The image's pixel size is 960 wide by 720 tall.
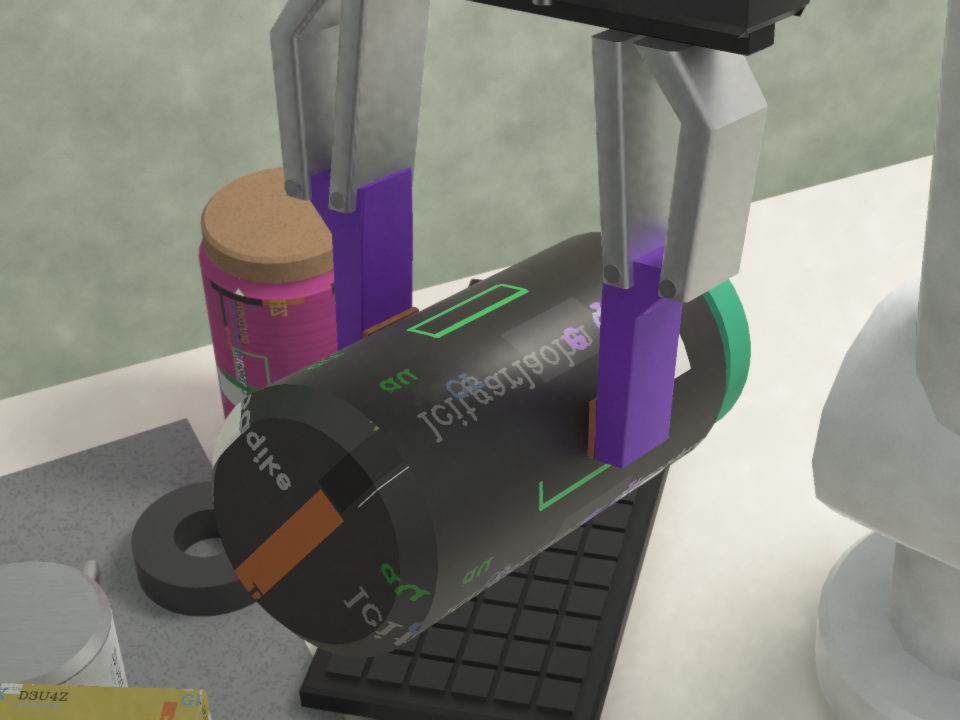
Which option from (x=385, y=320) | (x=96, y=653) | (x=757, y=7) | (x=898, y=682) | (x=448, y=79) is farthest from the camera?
(x=448, y=79)

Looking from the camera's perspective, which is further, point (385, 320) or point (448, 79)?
point (448, 79)

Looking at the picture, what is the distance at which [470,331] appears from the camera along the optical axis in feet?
1.73

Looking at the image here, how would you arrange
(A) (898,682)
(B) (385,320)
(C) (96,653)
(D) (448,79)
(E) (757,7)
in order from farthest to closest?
(D) (448,79)
(A) (898,682)
(C) (96,653)
(B) (385,320)
(E) (757,7)

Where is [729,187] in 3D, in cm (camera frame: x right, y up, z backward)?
(5.6, 3.9, -49.5)

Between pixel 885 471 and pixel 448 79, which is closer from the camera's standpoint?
pixel 885 471

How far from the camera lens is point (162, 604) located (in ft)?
3.35

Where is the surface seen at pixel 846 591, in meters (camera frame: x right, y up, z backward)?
(0.160, -0.101, -0.965)

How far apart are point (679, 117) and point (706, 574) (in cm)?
56.7

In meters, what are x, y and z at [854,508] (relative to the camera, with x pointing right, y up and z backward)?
(0.151, -0.060, -0.891)

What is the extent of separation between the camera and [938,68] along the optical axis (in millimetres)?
1615

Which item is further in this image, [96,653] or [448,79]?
[448,79]

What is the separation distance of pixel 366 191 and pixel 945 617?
0.44m

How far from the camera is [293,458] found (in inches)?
19.55

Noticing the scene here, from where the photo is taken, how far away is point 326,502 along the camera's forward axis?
0.49 meters

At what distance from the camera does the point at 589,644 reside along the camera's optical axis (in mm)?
971

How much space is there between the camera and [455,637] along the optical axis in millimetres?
978

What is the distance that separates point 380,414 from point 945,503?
1.368 ft

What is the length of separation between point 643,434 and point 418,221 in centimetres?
100.9

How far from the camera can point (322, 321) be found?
39.73 inches

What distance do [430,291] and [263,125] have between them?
287mm

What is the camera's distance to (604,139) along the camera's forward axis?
49.5 cm

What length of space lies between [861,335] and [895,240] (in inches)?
14.06
